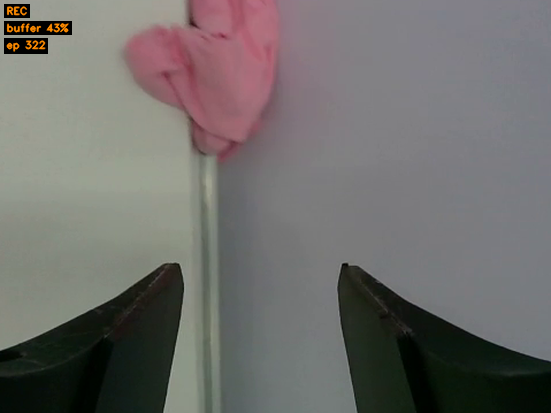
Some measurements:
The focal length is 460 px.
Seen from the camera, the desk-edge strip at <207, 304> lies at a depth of 43.2cm.
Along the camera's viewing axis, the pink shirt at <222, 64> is 35.8cm out.
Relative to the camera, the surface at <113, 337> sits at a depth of 8.4cm.
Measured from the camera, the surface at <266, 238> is 43.5cm away.
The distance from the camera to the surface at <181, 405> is 39.4cm.
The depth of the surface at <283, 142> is 41.5cm.
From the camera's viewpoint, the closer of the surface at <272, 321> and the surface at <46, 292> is the surface at <46, 292>.
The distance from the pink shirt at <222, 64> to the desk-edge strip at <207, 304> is 22.0cm.
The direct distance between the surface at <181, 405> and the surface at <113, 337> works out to 34.8cm.
